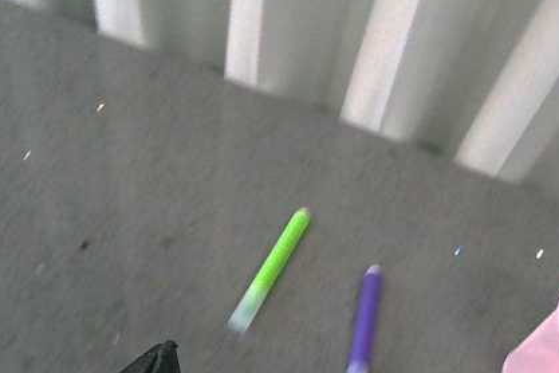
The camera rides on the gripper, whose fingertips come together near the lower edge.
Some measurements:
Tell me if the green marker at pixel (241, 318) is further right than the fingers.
no
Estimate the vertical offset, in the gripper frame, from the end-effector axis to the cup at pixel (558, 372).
down by 18.7 centimetres
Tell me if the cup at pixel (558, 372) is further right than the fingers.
yes
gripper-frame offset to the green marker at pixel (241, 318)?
left by 8.5 centimetres, down by 17.8 centimetres and forward by 25.2 centimetres
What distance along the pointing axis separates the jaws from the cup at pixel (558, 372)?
~20.1 centimetres
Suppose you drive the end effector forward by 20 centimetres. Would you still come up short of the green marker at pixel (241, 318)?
yes
